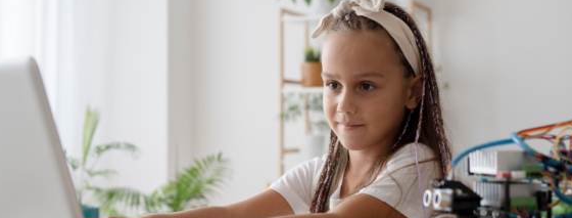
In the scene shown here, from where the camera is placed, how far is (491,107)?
317 cm

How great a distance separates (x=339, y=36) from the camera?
1209 millimetres

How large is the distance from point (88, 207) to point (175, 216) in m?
2.09

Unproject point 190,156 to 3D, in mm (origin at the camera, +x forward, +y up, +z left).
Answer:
(3831, -272, 555)

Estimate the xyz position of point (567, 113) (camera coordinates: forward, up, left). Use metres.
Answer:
(3.04, -0.02, -1.24)

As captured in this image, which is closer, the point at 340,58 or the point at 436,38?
the point at 340,58

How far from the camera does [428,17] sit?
3247 millimetres

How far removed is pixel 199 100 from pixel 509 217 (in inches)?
130

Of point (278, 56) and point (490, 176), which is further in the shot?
point (278, 56)

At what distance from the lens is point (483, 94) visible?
125 inches

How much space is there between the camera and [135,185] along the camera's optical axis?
3731 millimetres

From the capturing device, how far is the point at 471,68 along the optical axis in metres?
3.20

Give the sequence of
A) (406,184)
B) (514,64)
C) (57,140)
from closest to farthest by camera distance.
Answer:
(57,140)
(406,184)
(514,64)

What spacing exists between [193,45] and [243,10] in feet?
1.25

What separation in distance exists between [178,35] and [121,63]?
37 centimetres

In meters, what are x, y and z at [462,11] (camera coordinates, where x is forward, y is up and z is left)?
(3.22, 0.45, -0.82)

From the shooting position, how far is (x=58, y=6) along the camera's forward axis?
11.2 ft

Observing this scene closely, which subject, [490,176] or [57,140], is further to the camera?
[490,176]

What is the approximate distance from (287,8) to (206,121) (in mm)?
801

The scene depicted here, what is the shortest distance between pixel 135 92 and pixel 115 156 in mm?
390

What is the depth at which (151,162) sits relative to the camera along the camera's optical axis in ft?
12.1

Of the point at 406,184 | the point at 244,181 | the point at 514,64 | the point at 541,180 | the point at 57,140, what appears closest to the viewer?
the point at 57,140

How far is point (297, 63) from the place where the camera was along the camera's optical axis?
3607 millimetres
